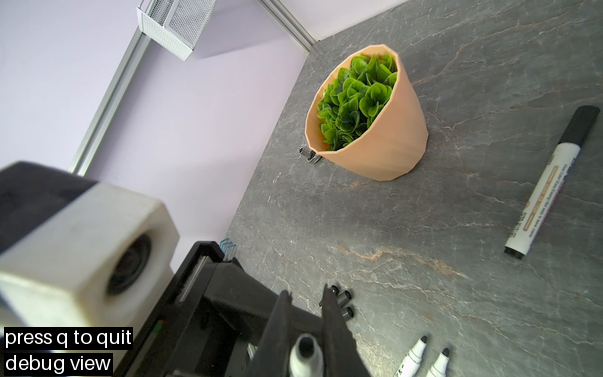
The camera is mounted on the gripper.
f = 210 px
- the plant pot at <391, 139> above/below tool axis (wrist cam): 2.2cm up.
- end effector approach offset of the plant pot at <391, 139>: 16.1cm.
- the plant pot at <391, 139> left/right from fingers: 9.6cm right.
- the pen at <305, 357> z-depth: 6.8cm.
